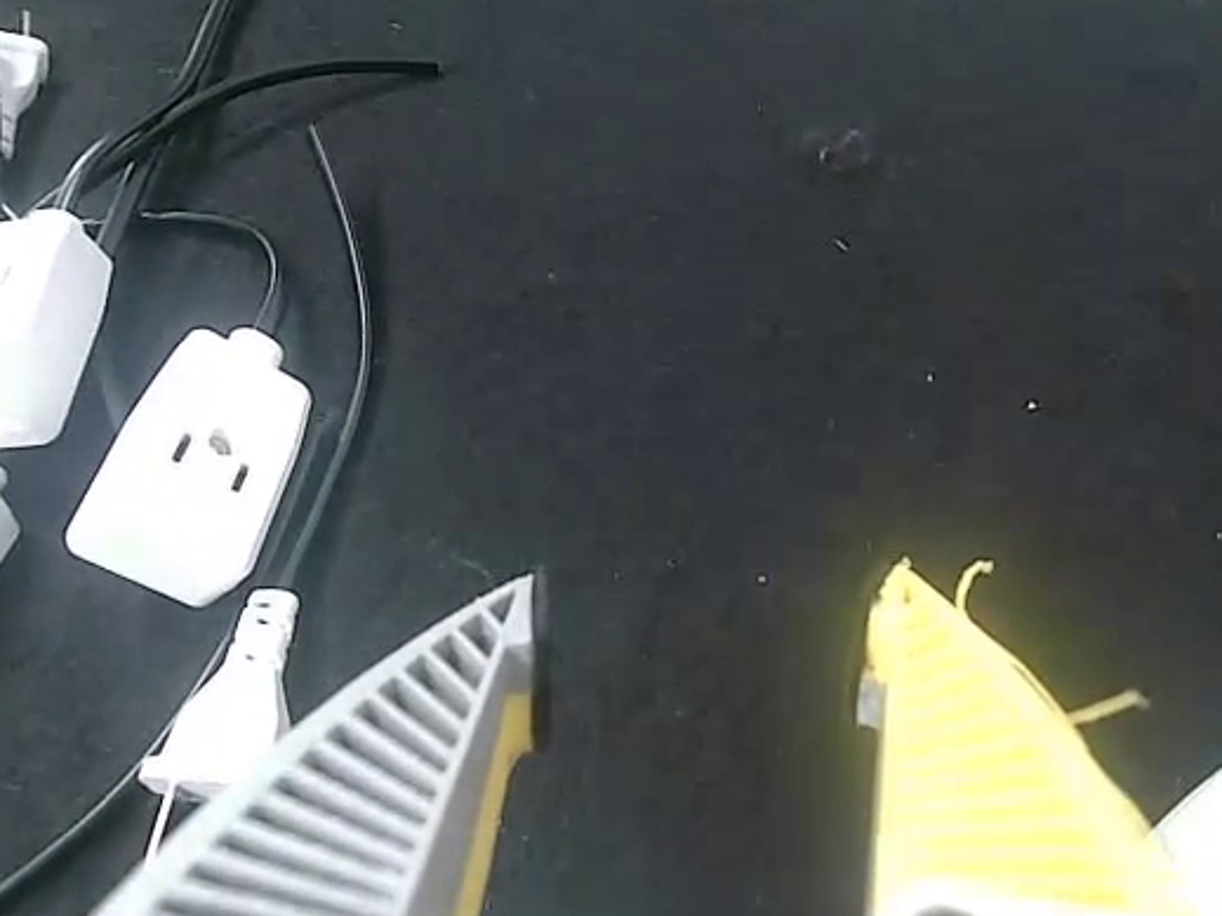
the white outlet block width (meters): 0.03
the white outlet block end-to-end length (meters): 0.06
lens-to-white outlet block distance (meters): 0.20
